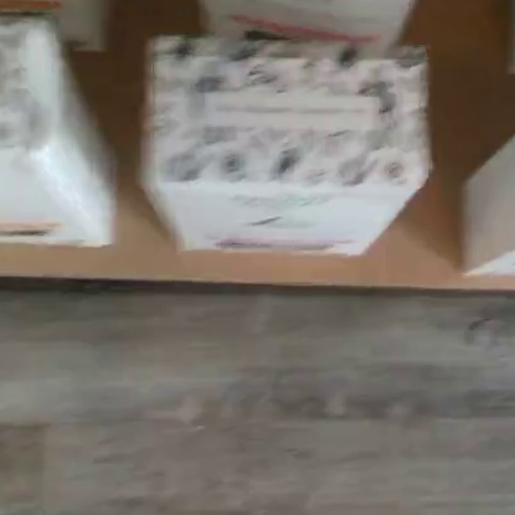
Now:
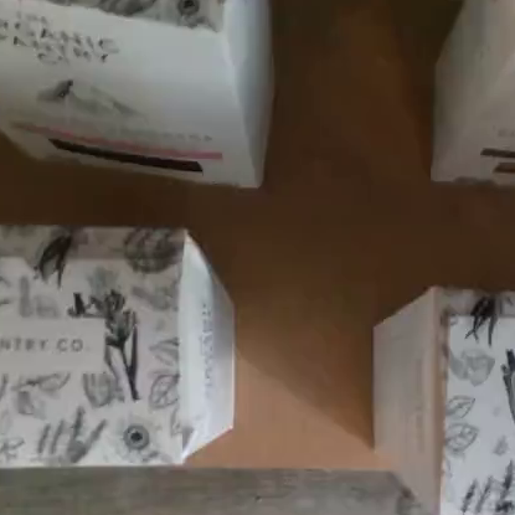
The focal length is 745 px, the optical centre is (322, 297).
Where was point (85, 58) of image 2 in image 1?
out of view
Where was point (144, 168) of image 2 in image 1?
hidden
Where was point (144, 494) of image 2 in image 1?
[277, 320]
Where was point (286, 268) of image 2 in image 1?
hidden
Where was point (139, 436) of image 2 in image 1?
[397, 167]
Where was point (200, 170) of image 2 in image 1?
hidden
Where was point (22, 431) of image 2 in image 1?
[328, 162]
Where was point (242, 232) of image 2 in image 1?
hidden
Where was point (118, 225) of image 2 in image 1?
hidden
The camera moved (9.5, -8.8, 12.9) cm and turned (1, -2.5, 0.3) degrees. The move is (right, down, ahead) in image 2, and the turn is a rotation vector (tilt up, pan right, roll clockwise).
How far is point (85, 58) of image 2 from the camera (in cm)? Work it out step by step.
Same point in image 1: out of view, so can't triangulate
Estimated depth ≈ 25.1 cm
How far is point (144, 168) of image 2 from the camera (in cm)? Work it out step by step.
Same point in image 1: hidden, so can't triangulate
Estimated depth ≈ 37.3 cm
